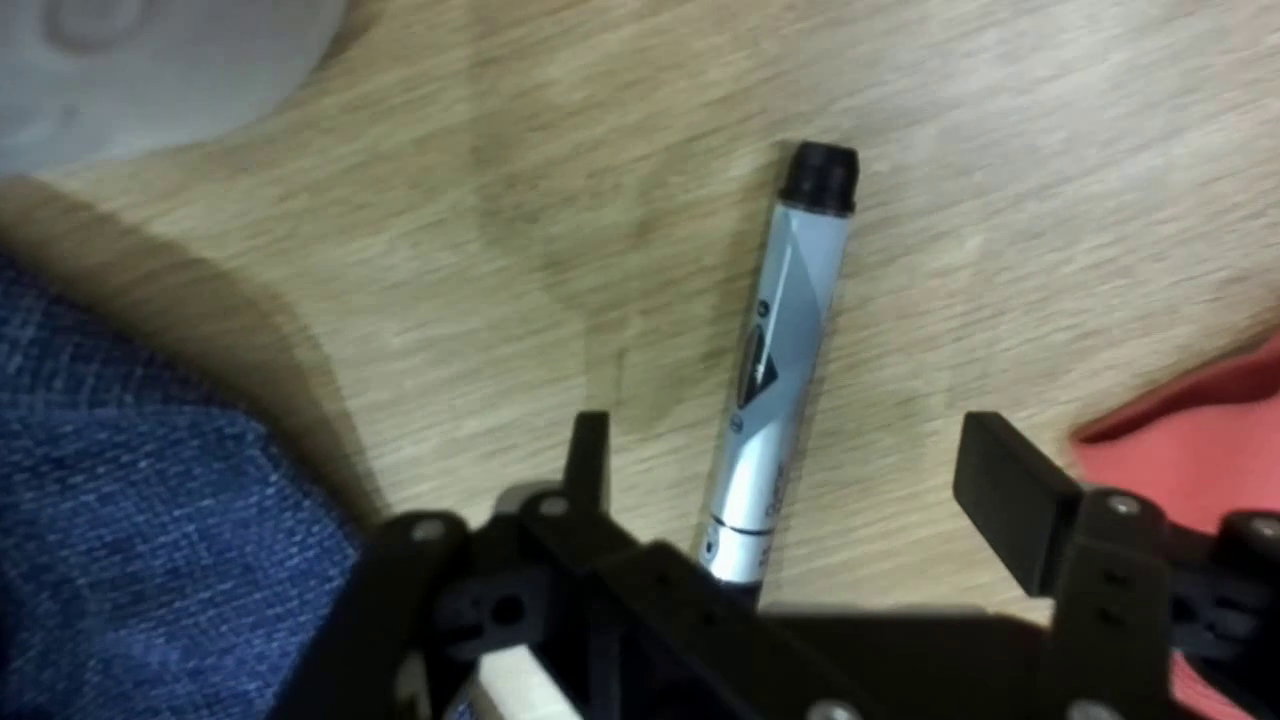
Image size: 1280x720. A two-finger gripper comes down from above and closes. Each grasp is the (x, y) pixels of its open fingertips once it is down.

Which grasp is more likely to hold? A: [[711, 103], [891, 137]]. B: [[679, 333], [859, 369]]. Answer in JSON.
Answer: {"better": "B", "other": "off_balance"}

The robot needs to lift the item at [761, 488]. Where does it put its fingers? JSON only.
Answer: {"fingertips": [[685, 358], [847, 383]]}

